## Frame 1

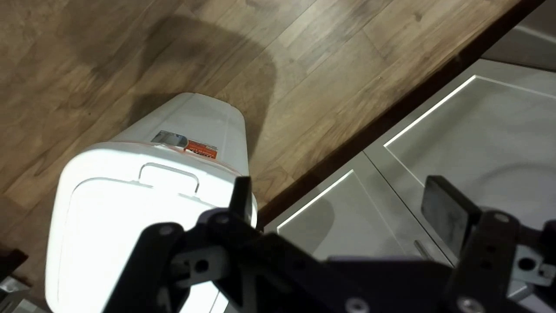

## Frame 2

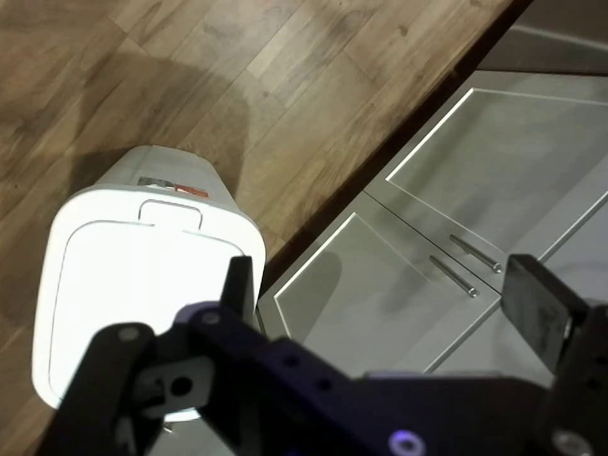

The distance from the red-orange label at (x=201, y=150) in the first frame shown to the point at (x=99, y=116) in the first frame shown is 62.6 centimetres.
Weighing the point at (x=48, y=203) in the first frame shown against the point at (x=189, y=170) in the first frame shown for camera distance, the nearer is the point at (x=189, y=170) in the first frame shown.
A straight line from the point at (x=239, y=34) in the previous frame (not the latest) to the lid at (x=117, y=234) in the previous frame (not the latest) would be 67.4 centimetres long.
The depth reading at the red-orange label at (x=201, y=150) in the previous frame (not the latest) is 58.5 centimetres.
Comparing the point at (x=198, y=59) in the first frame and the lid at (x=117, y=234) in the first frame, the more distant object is the point at (x=198, y=59) in the first frame.
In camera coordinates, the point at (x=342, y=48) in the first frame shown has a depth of 98.6 centimetres.
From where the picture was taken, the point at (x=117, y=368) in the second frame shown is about 9.5 centimetres away.
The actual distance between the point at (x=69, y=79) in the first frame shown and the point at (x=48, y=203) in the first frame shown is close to 47.0 centimetres.
